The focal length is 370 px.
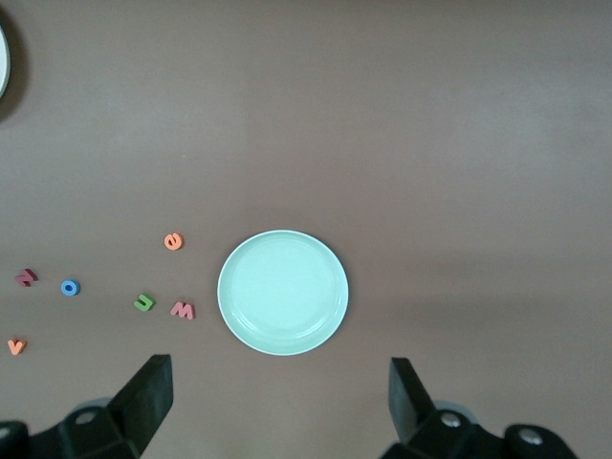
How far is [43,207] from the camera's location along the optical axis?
0.57m

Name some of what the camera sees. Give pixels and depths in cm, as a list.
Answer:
- green plate [283, 292]: 58.3 cm

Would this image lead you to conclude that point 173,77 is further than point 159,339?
No

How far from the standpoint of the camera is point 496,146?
0.55 metres

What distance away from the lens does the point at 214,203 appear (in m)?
0.57

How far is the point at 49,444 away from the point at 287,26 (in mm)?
553

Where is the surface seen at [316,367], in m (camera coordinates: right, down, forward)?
(0.013, 0.225, 0.607)

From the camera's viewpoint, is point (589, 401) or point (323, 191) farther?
point (589, 401)

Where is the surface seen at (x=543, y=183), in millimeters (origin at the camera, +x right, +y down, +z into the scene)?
(358, -73, 558)

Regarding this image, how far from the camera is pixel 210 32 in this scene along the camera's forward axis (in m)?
0.53

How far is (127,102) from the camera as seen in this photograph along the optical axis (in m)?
0.54

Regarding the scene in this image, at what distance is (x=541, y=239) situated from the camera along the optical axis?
571 millimetres

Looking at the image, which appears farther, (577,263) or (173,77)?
(577,263)

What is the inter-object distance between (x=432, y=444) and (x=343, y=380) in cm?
54.9

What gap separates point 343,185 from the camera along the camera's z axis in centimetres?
56.1

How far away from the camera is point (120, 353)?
0.61m

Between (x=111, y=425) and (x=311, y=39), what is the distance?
54.0 centimetres

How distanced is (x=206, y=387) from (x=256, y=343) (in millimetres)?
124
